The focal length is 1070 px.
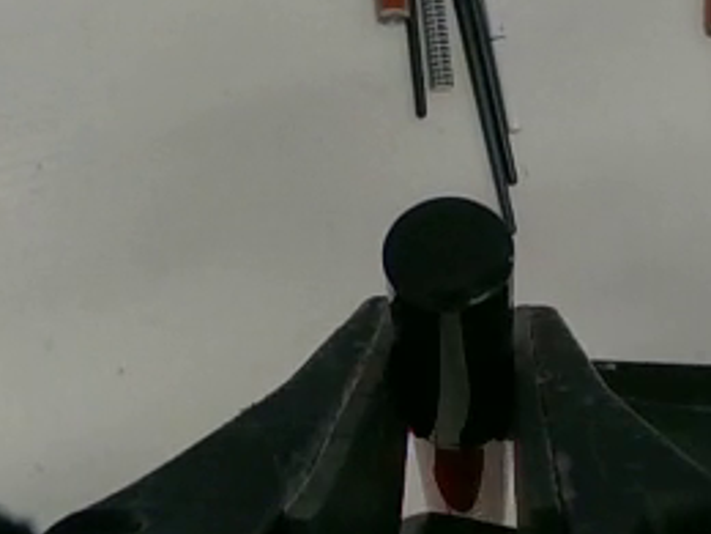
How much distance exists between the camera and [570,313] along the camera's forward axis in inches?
17.64

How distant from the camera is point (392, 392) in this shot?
0.123 m

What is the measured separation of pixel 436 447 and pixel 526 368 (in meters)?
0.033

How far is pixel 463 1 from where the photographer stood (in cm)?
43.9

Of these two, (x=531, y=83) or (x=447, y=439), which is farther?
(x=531, y=83)

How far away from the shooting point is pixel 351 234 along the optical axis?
0.414 m

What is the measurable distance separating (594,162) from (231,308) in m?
0.174

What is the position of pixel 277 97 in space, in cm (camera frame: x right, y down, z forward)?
(-2.8, -6.4, 40.7)

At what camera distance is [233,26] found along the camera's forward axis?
403 millimetres

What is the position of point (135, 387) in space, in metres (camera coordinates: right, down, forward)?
(-0.073, 0.040, 0.378)

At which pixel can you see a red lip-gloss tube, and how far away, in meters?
(449, 256), 0.116 meters

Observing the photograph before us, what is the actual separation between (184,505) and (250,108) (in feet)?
1.088

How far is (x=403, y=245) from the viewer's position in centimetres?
11.8

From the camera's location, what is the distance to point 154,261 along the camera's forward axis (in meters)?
0.385

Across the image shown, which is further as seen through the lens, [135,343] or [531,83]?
[531,83]

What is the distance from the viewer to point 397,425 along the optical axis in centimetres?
12.8

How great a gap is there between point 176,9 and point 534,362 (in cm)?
30.9
